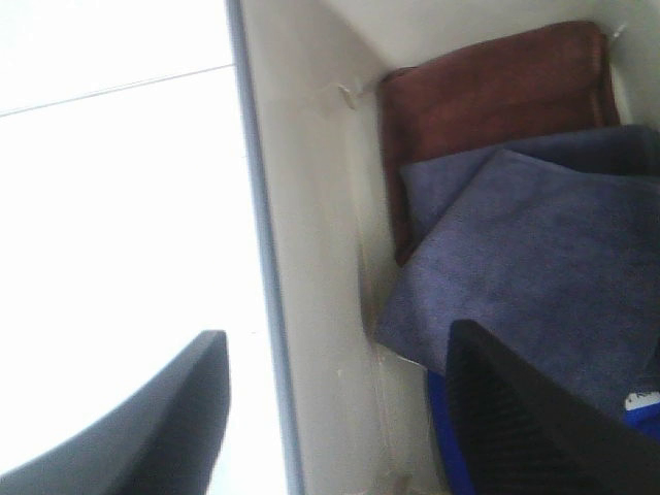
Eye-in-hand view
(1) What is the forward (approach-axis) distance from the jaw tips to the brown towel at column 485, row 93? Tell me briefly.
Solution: 0.293 m or so.
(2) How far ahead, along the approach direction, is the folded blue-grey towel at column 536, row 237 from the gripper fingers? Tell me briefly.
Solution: 0.210 m along the approach axis.
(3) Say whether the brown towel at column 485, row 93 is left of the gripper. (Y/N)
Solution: N
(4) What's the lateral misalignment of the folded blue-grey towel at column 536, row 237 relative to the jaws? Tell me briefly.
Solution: Close to 0.139 m right.
